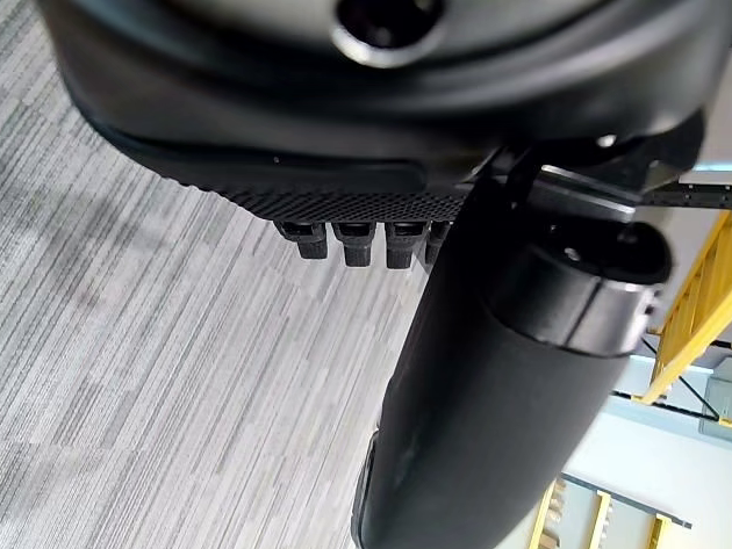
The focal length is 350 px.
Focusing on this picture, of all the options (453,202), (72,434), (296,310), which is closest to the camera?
(453,202)

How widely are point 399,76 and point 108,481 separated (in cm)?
90.7

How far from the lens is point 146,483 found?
740 mm

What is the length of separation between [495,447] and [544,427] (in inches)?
0.41

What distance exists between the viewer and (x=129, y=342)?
661mm

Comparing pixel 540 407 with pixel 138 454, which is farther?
pixel 138 454

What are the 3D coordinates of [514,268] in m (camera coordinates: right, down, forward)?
(0.025, -0.001, 0.058)

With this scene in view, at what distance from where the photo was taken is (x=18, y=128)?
497 mm

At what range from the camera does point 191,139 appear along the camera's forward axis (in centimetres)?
6.2

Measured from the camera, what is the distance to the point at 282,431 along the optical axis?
1057 mm

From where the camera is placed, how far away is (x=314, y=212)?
0.359 feet

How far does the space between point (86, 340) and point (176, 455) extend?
341mm

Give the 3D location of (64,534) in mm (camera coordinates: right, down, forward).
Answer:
(-544, 469, 624)

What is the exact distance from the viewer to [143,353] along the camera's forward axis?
2.247 feet

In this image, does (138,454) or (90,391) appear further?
(138,454)

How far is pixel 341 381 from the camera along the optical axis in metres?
1.264

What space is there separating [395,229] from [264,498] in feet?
3.871

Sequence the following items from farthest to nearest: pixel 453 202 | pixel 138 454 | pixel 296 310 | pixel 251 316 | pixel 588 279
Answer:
pixel 296 310, pixel 251 316, pixel 138 454, pixel 453 202, pixel 588 279

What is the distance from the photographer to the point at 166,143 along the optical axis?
0.208 feet

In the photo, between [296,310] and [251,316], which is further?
[296,310]

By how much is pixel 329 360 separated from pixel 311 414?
0.190 metres

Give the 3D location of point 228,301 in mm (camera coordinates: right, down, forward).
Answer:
(-313, 63, 812)

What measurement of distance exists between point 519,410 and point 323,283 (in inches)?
40.23
